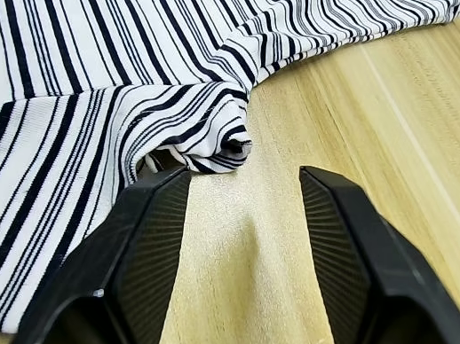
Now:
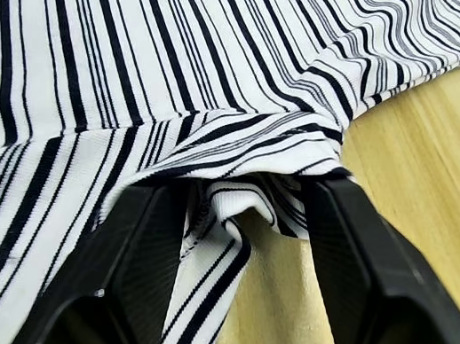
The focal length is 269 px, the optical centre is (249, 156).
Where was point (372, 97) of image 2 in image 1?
[272, 65]
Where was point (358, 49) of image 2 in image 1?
[262, 28]
